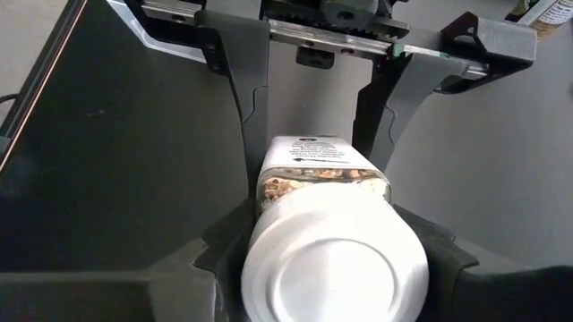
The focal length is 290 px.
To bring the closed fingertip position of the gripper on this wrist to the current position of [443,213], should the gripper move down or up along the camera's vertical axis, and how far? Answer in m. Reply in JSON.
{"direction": "down", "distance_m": 0.043}

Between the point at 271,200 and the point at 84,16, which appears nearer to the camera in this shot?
the point at 271,200

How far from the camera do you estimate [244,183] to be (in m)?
0.34

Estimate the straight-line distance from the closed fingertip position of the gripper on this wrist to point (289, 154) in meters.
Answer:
0.02

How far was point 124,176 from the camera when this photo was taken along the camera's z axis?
1.099ft

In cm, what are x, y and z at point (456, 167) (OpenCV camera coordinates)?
(20.4, 0.8, 35.7)

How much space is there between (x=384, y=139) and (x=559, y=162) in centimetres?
37.0

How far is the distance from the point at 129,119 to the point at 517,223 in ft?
1.59

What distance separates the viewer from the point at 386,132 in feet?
0.46

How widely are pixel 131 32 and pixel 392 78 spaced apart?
1.319ft

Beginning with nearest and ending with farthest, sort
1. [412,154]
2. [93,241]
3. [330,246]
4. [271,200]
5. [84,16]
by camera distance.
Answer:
[330,246]
[271,200]
[93,241]
[412,154]
[84,16]

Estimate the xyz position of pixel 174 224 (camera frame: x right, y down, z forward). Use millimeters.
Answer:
(-131, 70, 321)

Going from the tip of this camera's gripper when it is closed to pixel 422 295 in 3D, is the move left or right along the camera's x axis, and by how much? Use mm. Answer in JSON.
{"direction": "right", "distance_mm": 21}

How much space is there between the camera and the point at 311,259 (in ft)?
0.20

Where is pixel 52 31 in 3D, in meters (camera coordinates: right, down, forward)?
(-0.324, -0.175, 0.388)

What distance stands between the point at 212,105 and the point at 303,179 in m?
0.31

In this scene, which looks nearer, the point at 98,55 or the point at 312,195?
the point at 312,195

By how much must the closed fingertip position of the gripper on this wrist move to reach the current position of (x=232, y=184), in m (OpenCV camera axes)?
(-0.080, 0.009, 0.229)

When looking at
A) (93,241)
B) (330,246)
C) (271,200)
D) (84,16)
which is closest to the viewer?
(330,246)

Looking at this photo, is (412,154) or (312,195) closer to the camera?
(312,195)

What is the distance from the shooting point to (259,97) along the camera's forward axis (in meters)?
0.12

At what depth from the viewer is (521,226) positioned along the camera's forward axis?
0.34m

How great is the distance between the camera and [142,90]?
37.1 cm

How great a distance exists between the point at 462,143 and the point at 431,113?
55mm

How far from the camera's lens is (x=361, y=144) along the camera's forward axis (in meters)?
0.16

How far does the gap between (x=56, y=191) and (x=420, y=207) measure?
1.377ft

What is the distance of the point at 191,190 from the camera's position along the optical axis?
334mm
